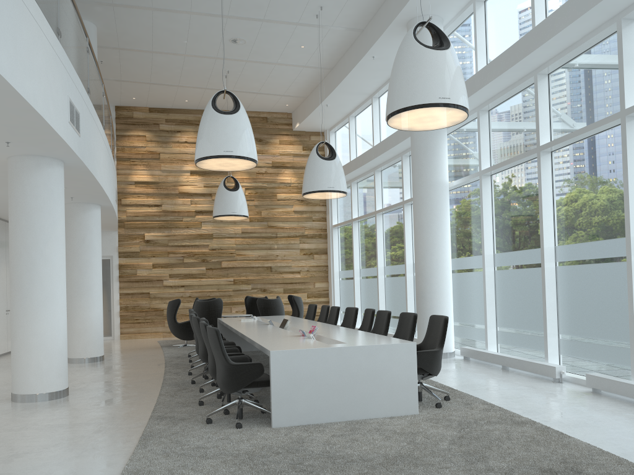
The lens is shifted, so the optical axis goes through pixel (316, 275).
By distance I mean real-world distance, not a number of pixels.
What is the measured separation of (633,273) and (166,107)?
44.7 feet

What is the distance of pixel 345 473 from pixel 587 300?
4.64m

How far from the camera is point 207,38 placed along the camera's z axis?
38.3 feet

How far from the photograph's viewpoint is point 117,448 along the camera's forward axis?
4691 mm

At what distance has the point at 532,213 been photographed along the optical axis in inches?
320

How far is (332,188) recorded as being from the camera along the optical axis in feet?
33.4

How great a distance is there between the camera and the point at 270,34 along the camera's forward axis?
38.1ft

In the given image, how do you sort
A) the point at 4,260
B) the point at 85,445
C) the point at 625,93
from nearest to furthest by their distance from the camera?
1. the point at 85,445
2. the point at 625,93
3. the point at 4,260

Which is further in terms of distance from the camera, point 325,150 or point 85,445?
point 325,150

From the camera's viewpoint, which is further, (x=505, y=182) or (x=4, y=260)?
(x=4, y=260)

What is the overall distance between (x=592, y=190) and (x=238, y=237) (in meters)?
11.2

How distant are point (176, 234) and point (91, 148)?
26.3ft

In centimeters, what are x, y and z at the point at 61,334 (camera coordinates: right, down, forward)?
(-330, 77, 710)

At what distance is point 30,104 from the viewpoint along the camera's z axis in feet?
16.7

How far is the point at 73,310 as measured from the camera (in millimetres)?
10550

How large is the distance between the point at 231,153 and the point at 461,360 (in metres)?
5.17

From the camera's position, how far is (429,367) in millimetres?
5859

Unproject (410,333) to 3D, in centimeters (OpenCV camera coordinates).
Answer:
(114, 72, 675)

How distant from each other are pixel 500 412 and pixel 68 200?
859 cm

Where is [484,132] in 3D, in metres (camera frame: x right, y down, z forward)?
(2.81, -2.41, 9.21)

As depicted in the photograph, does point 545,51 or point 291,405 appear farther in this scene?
point 545,51

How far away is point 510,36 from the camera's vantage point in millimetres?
8555

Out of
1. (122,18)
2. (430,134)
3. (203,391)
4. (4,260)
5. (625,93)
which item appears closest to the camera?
(625,93)
